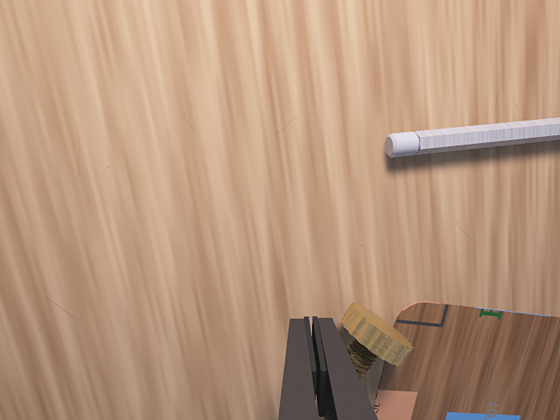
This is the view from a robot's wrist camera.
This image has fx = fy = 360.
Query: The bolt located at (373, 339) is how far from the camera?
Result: The estimated depth of the bolt located at (373, 339) from the camera is 13.6 centimeters.
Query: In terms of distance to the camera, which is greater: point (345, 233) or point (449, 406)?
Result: In terms of distance to the camera, between point (345, 233) and point (449, 406) the larger belongs to point (449, 406).
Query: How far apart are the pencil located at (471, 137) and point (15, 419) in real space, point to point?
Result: Going straight from the pencil located at (471, 137) to point (15, 419) covers 21.6 centimeters.
